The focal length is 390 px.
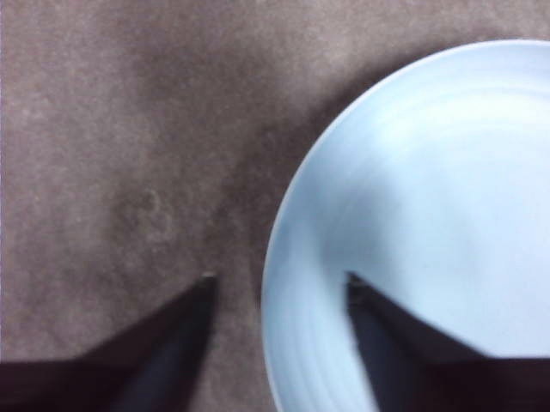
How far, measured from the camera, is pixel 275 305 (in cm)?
14.6

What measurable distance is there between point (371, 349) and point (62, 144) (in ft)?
0.49

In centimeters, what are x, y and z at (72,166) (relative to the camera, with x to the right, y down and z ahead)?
(-9.0, -1.7, 16.8)

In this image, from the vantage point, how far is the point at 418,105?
160 millimetres

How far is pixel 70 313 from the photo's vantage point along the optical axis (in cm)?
16.1

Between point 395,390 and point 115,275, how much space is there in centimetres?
12.1

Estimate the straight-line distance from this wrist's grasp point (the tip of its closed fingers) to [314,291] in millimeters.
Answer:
31

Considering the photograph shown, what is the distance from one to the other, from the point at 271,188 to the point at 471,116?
0.295 ft

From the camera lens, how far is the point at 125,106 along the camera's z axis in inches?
6.79

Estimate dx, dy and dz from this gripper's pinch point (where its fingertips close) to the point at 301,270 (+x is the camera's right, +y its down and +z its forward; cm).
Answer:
(0.8, -0.1, 2.4)

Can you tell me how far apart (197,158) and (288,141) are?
41 millimetres

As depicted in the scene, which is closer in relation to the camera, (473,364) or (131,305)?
(473,364)

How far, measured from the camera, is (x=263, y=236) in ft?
0.55

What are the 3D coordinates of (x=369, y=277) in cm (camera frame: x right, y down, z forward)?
(3.7, 3.0, 16.2)

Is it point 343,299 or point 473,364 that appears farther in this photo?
point 343,299

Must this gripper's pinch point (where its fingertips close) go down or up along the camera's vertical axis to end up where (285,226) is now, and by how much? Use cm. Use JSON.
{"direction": "up", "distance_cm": 2.0}

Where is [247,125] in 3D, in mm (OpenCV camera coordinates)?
(-15, -36, 173)

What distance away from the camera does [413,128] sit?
0.16 metres

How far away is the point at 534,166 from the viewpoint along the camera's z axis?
16.8 cm

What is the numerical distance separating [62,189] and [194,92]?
70 mm

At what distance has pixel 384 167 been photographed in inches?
6.48

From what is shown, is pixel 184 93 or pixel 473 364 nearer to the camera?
pixel 473 364

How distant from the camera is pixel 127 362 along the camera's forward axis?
78 mm

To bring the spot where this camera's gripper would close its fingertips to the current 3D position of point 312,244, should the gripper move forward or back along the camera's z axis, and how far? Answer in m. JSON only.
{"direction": "forward", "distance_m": 0.026}

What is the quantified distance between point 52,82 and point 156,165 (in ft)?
0.20
